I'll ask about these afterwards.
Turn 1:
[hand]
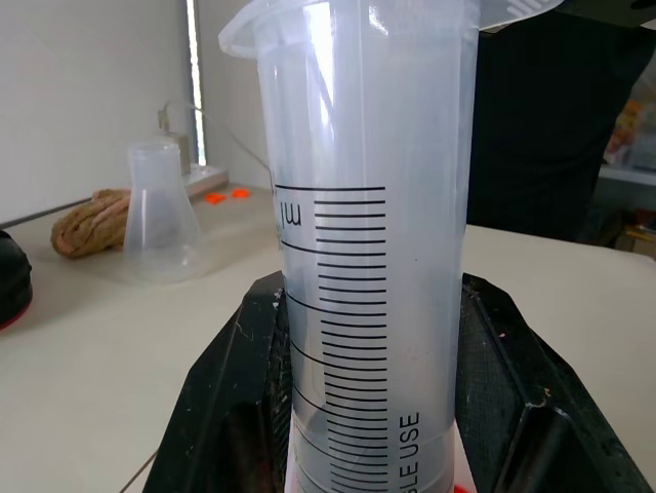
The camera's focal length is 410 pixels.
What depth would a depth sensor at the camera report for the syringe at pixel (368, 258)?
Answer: Approximately 68 millimeters.
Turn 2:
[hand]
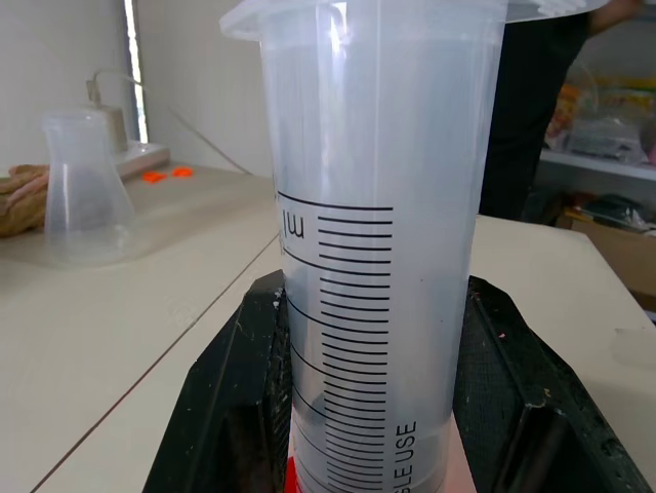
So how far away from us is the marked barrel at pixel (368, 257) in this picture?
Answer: It's about 65 millimeters away.
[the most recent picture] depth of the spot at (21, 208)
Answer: About 392 millimeters from the camera.
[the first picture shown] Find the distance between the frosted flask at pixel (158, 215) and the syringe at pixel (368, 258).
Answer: Straight line: 373 millimeters.
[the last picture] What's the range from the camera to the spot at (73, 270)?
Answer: 365 millimeters from the camera.
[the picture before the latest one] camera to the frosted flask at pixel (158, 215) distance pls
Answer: 398 millimeters or so.
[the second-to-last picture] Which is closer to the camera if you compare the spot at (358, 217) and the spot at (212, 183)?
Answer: That would be the spot at (358, 217).
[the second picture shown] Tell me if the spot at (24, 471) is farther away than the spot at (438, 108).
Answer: yes
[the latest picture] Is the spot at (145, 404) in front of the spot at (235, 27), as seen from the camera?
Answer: no
